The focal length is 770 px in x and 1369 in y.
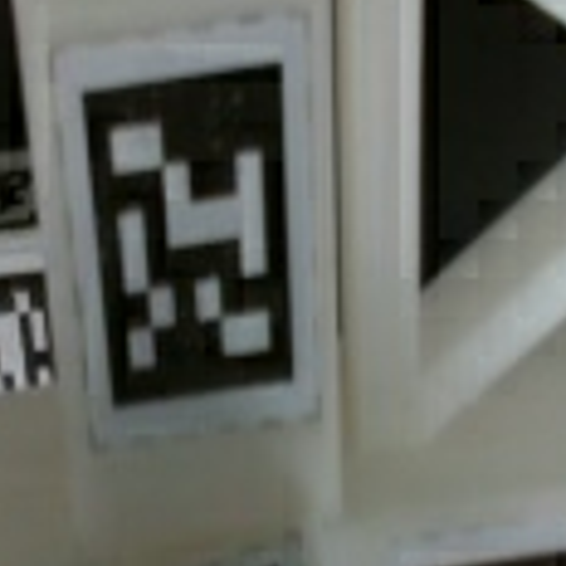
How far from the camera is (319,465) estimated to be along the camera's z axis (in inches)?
3.00

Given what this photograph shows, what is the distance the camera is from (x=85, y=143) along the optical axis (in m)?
0.068

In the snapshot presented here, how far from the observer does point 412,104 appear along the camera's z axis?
0.078m

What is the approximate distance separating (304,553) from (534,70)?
0.389 ft

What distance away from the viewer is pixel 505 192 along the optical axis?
0.581 ft

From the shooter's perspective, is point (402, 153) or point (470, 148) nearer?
point (402, 153)

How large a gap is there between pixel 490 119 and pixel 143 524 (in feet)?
0.389

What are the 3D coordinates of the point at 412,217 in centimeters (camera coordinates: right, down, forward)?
(1.3, -0.4, 8.1)

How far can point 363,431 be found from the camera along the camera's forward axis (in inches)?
3.29

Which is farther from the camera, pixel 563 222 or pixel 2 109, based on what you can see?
pixel 2 109

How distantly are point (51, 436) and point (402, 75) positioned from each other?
1.83 inches

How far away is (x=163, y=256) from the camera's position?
71mm

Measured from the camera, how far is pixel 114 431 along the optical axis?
0.074 m

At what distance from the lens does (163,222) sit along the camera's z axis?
0.070 m

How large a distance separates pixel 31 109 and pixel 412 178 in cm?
3.7

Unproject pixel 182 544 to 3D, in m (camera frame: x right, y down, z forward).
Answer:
(-0.010, 0.015, 0.077)

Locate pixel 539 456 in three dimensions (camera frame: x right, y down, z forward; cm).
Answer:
(2.7, 1.0, 8.2)

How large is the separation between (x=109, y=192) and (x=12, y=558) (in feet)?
0.085

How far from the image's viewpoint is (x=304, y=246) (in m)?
0.071

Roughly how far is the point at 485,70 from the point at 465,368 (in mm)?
95
